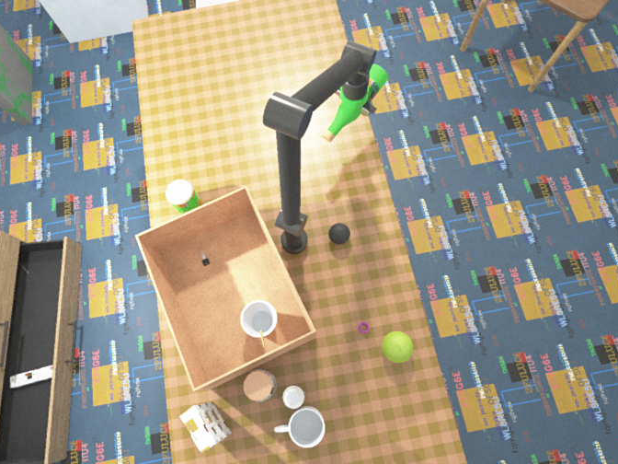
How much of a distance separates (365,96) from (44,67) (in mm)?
1972

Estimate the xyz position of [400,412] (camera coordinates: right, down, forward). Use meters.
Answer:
(0.225, 0.447, 1.100)

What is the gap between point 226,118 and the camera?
4.493 feet

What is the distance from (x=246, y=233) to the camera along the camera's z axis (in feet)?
4.092

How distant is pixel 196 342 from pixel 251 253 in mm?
278

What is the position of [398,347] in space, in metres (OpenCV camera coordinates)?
(0.216, 0.280, 1.081)

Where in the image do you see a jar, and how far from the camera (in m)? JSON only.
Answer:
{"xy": [259, 385], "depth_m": 1.015}

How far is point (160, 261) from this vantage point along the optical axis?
119.2 cm

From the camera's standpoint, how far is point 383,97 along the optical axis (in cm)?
215.2

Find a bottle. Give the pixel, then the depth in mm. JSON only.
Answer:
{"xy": [293, 397], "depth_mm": 980}

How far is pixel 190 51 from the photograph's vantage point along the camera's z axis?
145.2cm

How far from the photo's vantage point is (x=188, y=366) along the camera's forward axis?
0.996m

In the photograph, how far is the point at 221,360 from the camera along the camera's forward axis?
1139 mm

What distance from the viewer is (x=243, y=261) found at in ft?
4.009

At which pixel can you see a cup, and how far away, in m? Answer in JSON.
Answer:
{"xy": [258, 318], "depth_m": 1.169}

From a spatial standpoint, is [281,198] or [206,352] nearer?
[281,198]

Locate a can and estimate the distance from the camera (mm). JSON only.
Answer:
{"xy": [182, 196], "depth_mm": 1169}

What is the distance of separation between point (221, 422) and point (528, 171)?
66.74 inches

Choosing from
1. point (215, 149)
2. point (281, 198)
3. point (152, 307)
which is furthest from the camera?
point (152, 307)

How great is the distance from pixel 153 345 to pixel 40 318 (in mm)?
510

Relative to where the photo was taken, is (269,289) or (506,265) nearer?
(269,289)
